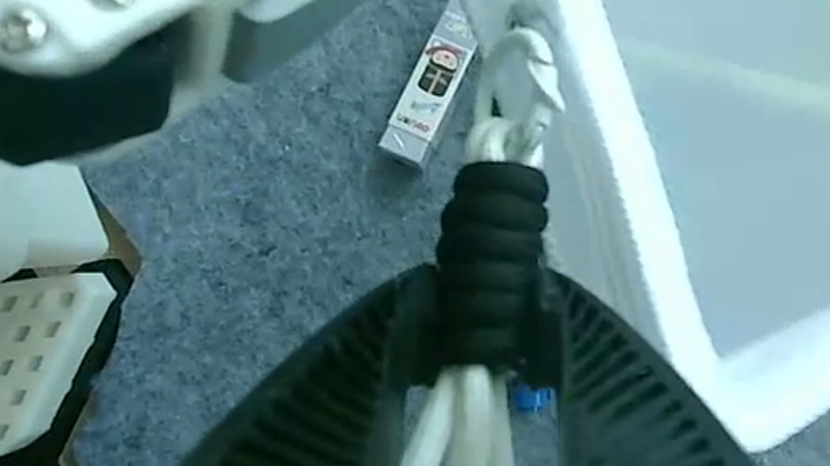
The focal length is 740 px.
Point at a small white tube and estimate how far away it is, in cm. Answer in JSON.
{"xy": [430, 99], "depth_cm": 24.9}
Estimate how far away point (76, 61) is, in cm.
9.1
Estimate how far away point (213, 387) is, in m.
0.245
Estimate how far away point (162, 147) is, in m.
0.256
